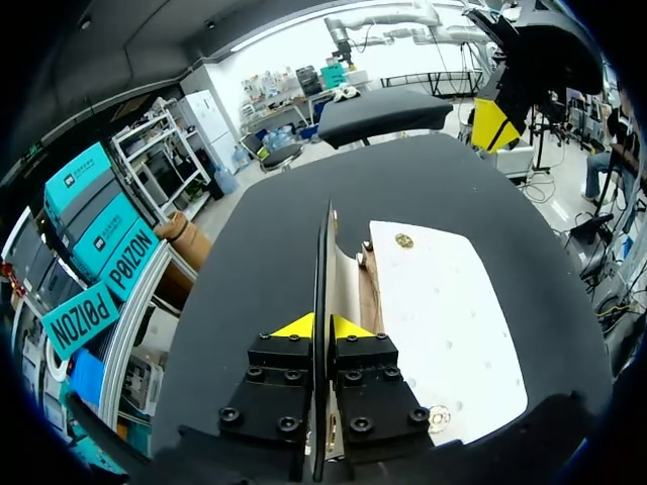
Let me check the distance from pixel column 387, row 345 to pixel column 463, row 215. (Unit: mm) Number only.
300

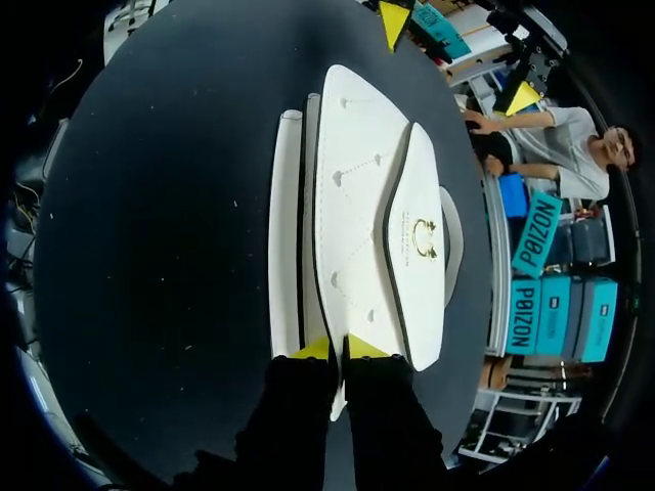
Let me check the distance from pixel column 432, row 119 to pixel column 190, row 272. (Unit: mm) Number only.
405

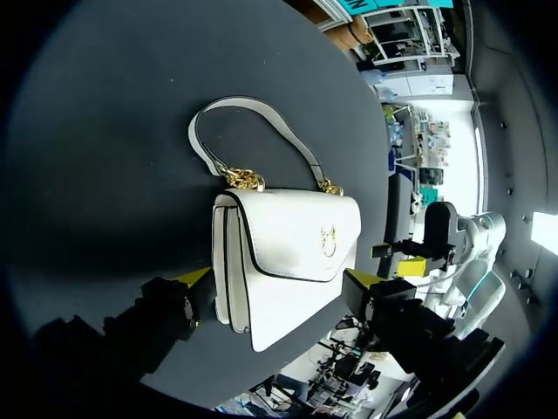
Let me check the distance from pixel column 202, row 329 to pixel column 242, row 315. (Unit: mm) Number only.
58

